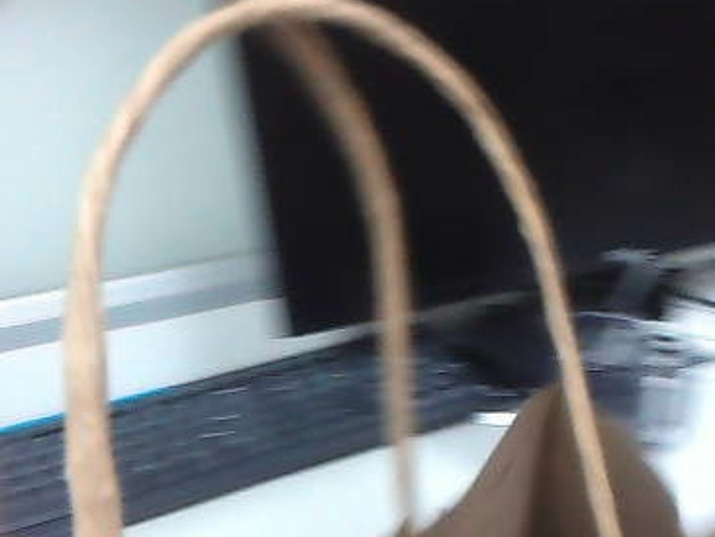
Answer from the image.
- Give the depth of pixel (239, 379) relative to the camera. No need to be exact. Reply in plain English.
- The camera is separated from pixel (239, 379) by 69 centimetres.
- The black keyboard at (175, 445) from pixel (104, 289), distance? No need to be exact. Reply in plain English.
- The segment joining the black keyboard at (175, 445) and pixel (104, 289) has a length of 13 centimetres.
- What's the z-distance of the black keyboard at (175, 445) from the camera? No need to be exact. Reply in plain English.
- Measured from the camera, the black keyboard at (175, 445) is 61 centimetres away.
